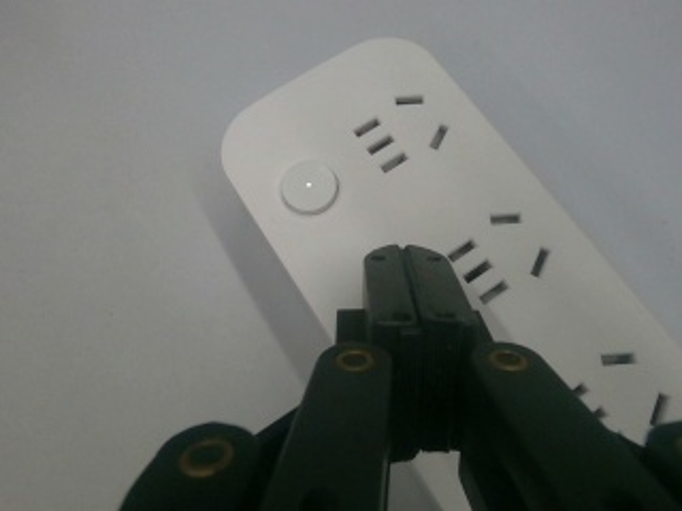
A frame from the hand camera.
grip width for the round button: 0.6 in
